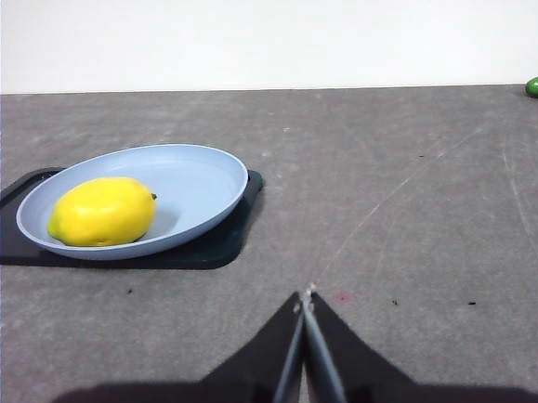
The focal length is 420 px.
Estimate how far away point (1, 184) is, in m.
0.469
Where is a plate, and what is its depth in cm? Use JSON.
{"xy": [197, 181], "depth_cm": 43.0}
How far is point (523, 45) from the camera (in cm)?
67.2
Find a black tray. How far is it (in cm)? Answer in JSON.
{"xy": [217, 246], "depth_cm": 34.3}
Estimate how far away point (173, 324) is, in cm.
28.5
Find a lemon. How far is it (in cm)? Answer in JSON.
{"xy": [104, 211], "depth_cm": 31.3}
